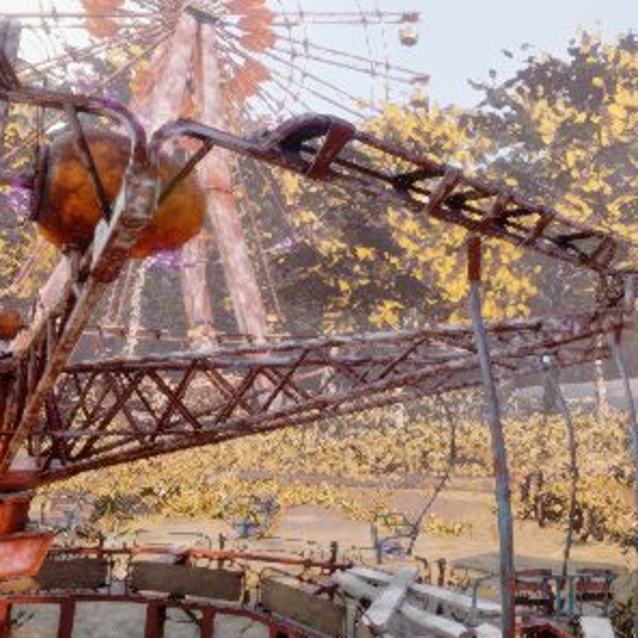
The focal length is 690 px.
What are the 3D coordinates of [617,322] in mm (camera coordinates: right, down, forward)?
(1538, 15, 3332)

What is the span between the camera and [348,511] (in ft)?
65.3

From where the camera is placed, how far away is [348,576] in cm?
993

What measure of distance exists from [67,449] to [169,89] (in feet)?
134

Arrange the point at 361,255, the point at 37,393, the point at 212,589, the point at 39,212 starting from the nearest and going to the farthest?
the point at 39,212
the point at 37,393
the point at 212,589
the point at 361,255

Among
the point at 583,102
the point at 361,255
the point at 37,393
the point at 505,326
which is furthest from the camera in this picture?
the point at 583,102

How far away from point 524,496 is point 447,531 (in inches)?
226

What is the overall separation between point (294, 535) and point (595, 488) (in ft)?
36.2

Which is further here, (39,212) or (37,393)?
(37,393)

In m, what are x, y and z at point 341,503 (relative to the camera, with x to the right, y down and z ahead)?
(0.85, 5.26, 20.64)

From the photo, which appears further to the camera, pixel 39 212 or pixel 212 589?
pixel 212 589

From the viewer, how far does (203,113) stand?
148 ft

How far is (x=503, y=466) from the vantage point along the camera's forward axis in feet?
6.57

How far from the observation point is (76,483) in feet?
73.3

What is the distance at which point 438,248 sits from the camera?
34.0 m

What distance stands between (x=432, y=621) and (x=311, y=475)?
969 inches

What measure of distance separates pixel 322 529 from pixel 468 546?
363 cm

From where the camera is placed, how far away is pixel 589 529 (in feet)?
58.4

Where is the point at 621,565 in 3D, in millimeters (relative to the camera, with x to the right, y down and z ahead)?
(6581, 5288, 14389)

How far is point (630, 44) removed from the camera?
46.4 m

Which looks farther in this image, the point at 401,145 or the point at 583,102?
the point at 583,102

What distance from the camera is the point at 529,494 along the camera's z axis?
21612 mm

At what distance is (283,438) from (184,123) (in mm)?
38246
